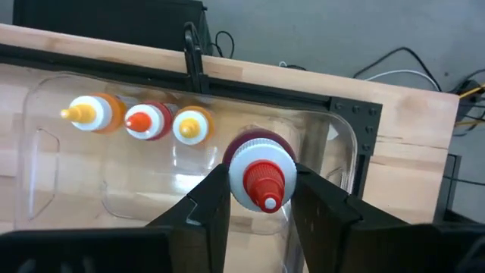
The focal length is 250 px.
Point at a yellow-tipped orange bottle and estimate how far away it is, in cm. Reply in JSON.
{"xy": [95, 113], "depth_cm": 18.5}
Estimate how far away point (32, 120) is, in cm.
28.0
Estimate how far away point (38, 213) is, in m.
0.290
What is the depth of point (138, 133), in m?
0.189
